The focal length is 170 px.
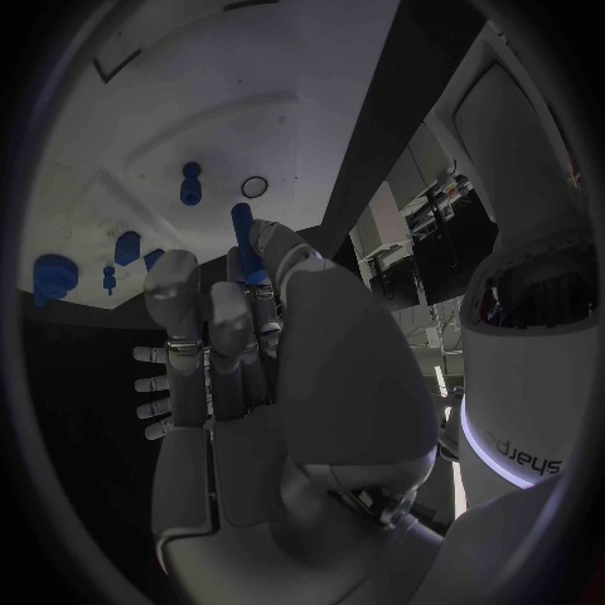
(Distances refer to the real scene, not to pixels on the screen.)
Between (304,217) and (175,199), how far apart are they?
146 millimetres

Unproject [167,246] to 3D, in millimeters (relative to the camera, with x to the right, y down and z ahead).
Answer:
(-134, -45, 139)

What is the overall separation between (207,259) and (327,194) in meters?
0.17

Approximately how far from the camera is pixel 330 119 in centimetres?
9.0

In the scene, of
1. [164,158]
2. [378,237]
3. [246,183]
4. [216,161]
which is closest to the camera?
[164,158]

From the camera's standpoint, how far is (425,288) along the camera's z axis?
918 millimetres

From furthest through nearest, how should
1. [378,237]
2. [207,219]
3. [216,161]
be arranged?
[378,237] → [207,219] → [216,161]

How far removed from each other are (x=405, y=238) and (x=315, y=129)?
64.04 inches

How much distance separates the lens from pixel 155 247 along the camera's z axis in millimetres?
130

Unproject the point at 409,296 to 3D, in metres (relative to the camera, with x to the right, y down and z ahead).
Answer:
(0.997, -0.035, 1.341)

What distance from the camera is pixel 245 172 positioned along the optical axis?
106mm

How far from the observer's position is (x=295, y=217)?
195mm

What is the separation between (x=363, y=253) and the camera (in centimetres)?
144.0

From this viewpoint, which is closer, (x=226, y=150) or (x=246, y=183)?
(x=226, y=150)

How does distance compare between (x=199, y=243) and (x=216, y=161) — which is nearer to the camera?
(x=216, y=161)

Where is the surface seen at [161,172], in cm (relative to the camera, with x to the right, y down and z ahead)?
(-8.5, -6.5, 7.3)

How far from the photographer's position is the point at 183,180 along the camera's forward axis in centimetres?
8.1

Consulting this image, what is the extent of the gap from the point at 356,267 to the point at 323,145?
50.41 inches

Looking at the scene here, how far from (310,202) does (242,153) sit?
10.1cm

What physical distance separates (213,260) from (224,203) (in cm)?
11.1

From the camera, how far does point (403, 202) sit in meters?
0.80

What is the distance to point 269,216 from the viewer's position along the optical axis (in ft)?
0.56

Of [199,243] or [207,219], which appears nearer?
[207,219]
